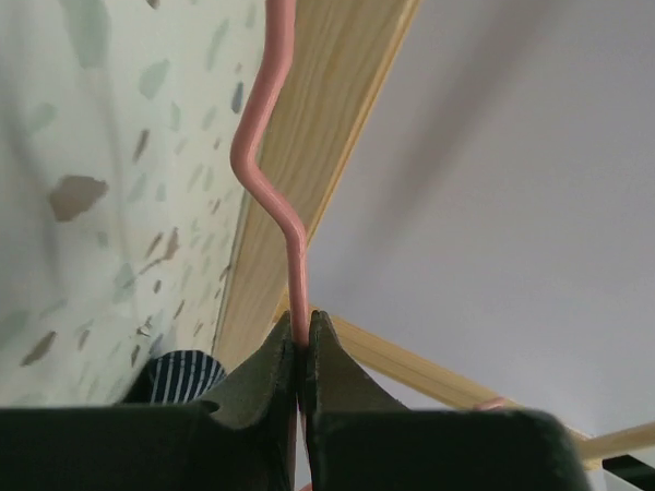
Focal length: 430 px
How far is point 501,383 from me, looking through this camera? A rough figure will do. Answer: 99 centimeters
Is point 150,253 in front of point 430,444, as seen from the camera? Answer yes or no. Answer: no
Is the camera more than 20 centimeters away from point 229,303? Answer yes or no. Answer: yes
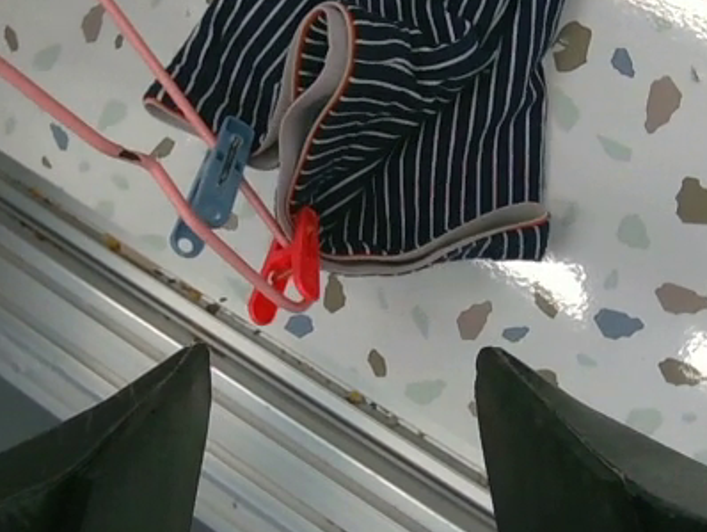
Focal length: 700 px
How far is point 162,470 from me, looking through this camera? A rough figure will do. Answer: 11 centimeters
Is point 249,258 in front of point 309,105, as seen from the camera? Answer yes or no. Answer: no
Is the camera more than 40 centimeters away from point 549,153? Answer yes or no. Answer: no
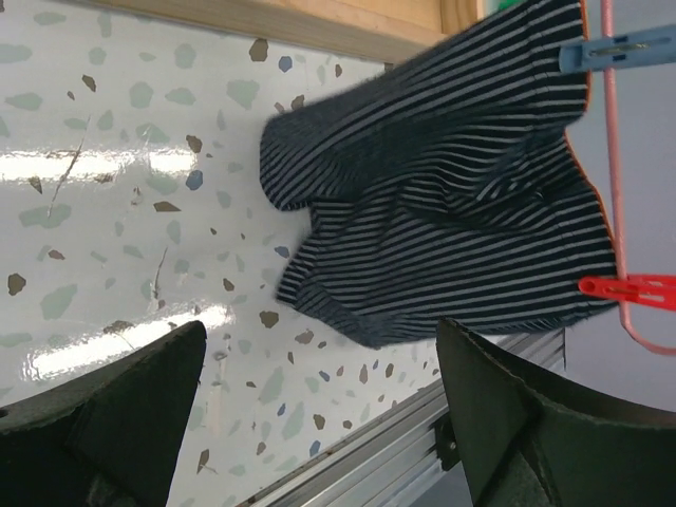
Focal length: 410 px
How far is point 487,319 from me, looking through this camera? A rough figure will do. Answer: 25 centimeters
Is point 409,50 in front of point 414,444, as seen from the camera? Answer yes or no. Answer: yes
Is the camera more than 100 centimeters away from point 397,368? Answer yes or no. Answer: no
